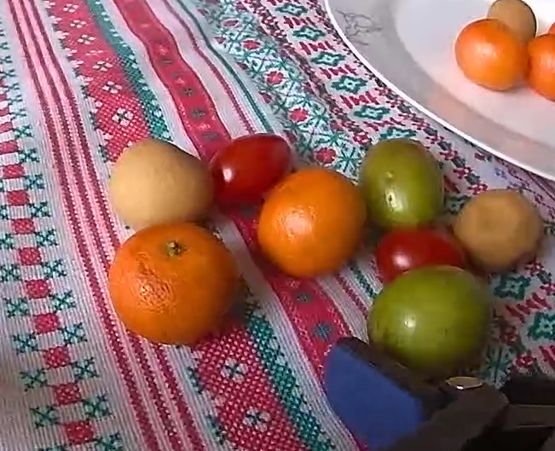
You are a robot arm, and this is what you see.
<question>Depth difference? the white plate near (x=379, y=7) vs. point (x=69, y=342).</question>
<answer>about 0.139 metres</answer>
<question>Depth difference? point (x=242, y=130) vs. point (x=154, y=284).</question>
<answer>about 0.077 metres</answer>
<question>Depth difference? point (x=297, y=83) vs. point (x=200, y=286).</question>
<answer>about 0.096 metres</answer>
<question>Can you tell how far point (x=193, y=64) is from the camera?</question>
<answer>about 0.244 metres</answer>
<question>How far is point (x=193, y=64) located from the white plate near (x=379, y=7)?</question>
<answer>about 0.105 metres</answer>
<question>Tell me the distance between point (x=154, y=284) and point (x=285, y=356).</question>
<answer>about 0.041 metres</answer>
